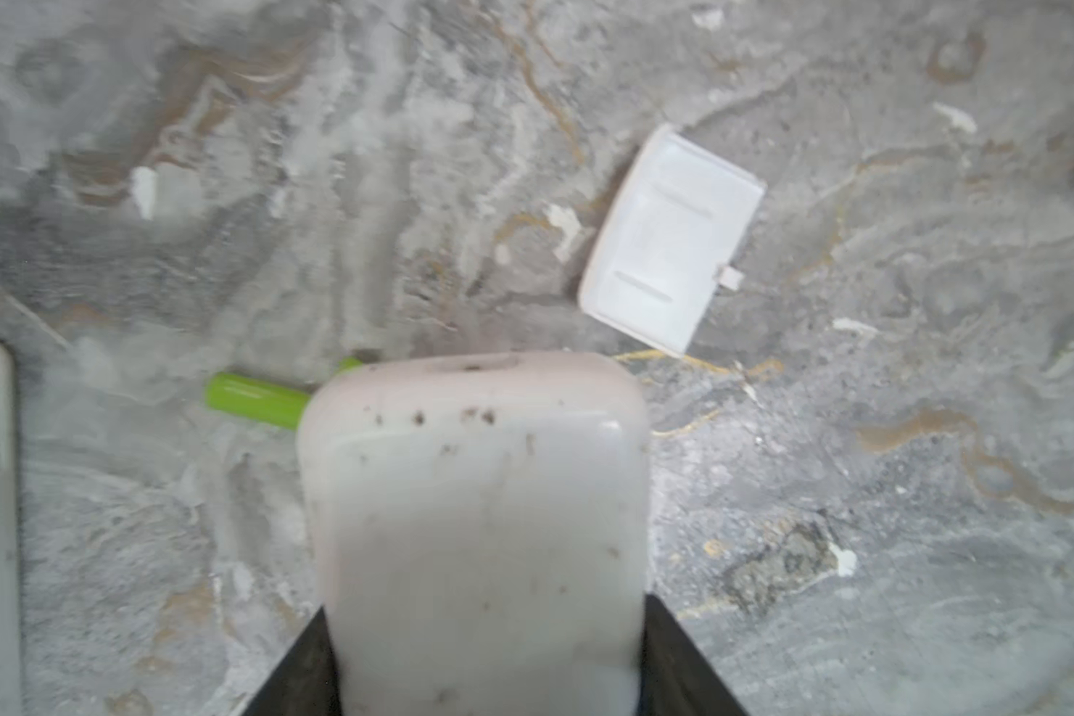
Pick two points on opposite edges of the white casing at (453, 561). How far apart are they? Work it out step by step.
Actual size ≈ 5.1 cm
Edges: (315, 561), (646, 561)
Apparent size = 646 − 315 = 331 px
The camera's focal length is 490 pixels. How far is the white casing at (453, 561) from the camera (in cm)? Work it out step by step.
Distance = focal length × actual size / apparent size = 490 × 5.1 / 331 = 7.5 cm
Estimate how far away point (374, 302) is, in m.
0.139
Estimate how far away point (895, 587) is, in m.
0.146
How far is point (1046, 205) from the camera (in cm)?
12.9
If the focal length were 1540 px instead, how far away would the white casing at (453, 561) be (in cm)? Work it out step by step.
Distance = focal length × actual size / apparent size = 1540 × 5.1 / 331 = 23.7 cm
